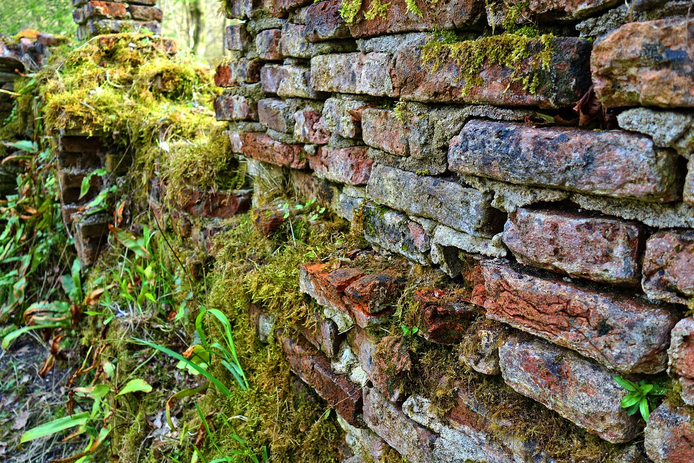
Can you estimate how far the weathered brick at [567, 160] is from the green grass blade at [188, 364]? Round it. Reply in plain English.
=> The estimated distance from the weathered brick at [567, 160] to the green grass blade at [188, 364] is 60 cm.
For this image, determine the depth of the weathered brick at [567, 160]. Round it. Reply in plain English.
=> The weathered brick at [567, 160] has a depth from the camera of 59 cm.
